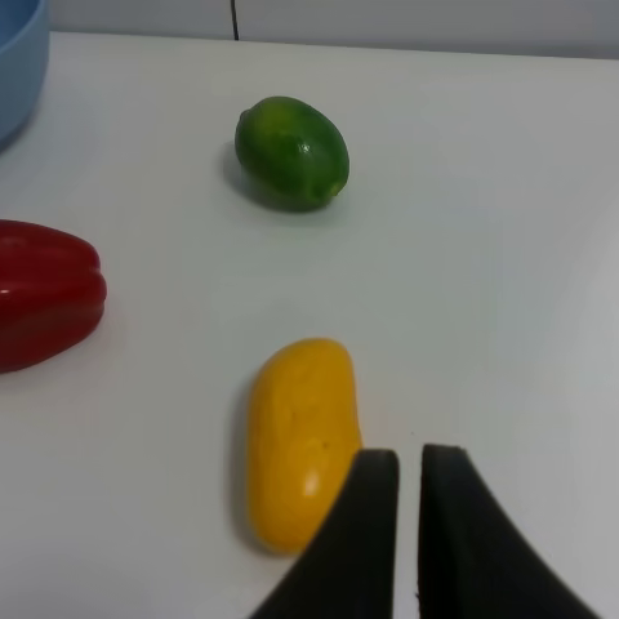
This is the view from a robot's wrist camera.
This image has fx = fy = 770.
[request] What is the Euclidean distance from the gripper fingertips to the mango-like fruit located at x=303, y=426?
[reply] 10.4 in
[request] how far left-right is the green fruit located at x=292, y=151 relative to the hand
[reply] left by 2.5 in
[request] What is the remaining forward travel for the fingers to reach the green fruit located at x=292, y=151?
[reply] 16.1 in
